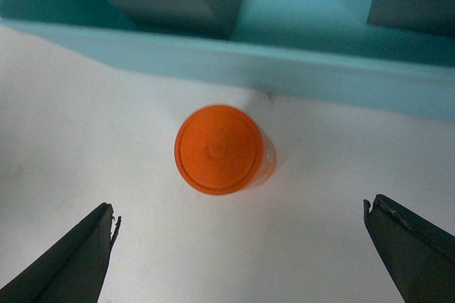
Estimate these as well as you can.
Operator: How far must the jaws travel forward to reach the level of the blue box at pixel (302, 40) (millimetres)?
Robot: 158 millimetres.
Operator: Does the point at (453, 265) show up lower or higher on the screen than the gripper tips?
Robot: In the frame, the point at (453, 265) appears lower than the gripper tips.
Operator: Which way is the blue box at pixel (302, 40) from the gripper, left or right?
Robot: Right, that's it.
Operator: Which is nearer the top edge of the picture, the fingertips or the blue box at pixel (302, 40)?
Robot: The blue box at pixel (302, 40) is nearer the top of the picture than the fingertips.
